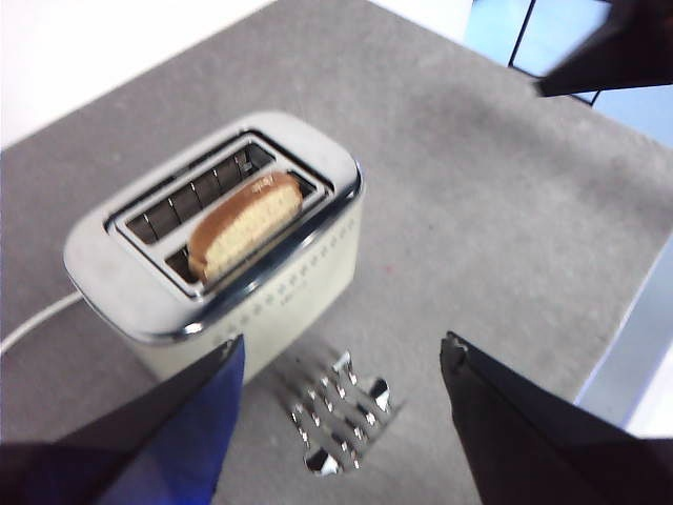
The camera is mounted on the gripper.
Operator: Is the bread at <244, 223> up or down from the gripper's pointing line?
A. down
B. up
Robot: A
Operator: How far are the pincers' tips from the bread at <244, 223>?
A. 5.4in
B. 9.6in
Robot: B
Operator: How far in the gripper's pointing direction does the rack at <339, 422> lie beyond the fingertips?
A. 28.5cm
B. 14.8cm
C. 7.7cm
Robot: A
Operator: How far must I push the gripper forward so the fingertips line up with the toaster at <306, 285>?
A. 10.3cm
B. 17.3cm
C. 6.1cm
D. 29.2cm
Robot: D
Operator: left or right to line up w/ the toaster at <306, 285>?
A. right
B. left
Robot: B
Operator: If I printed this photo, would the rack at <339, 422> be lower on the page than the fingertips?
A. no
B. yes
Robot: B
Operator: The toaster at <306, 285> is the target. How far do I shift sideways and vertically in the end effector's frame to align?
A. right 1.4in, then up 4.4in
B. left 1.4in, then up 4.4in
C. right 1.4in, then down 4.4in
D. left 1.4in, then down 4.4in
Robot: D
